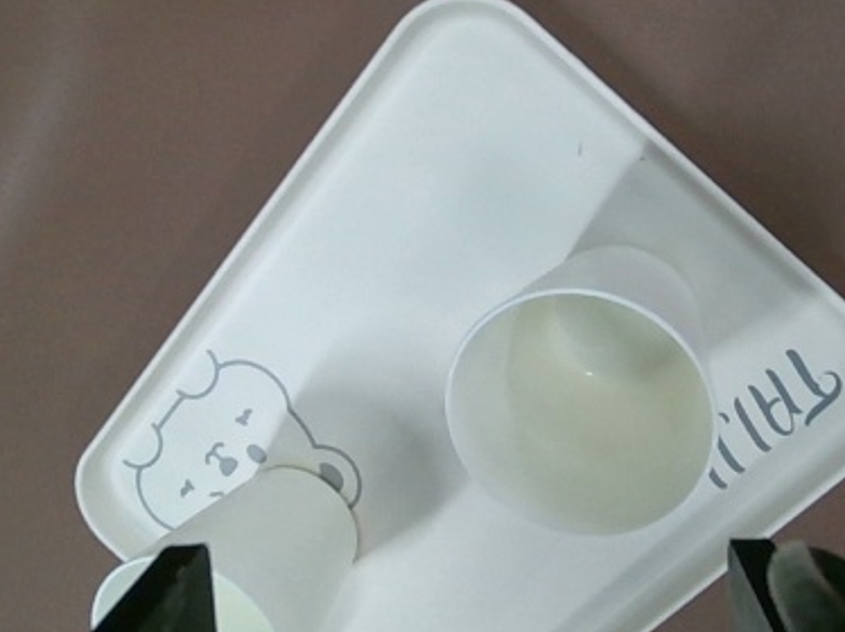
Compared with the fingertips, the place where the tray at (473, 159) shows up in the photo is higher.
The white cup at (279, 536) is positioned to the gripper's left.
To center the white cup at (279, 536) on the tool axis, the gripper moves 7.9 cm left and 6.9 cm down.
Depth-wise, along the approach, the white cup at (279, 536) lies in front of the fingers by 15.2 cm.
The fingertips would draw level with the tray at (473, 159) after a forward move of 16.2 cm.
